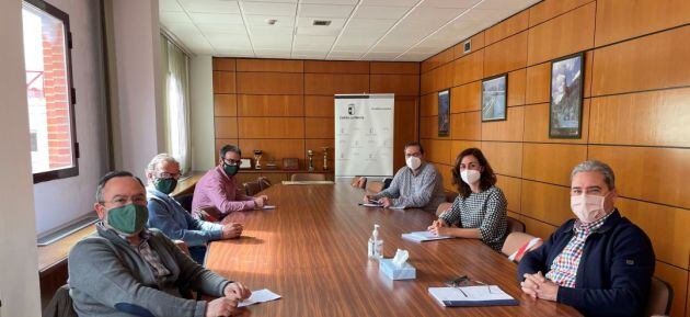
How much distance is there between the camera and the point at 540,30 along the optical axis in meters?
4.63

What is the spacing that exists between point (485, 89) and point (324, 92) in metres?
3.50

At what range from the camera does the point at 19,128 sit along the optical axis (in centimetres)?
182

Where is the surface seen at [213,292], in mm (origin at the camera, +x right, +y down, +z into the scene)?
(-594, 601, 1849)

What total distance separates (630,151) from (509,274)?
2.23 metres

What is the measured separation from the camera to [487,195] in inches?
117

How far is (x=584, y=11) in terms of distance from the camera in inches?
157

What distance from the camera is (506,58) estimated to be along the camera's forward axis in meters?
5.33

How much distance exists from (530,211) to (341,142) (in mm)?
3884

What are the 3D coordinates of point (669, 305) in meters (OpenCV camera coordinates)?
(1.28, 0.58, 1.62)

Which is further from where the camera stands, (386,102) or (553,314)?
(386,102)

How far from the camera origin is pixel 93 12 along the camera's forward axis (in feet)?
12.1

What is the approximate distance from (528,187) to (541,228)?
0.52 m

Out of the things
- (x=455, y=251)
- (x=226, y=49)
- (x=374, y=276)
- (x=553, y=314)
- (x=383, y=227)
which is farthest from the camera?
(x=226, y=49)

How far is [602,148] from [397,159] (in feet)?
16.2

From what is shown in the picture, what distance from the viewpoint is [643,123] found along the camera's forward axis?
336 cm

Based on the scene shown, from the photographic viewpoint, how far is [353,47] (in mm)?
7105

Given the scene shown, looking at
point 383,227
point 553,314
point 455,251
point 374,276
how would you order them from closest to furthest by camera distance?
1. point 553,314
2. point 374,276
3. point 455,251
4. point 383,227

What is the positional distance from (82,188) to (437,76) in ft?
19.8

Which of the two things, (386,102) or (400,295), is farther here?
(386,102)

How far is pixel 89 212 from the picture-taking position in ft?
11.7

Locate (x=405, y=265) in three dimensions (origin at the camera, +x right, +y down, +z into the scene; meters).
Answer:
(0.30, 0.53, 2.02)

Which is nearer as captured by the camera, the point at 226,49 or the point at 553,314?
the point at 553,314
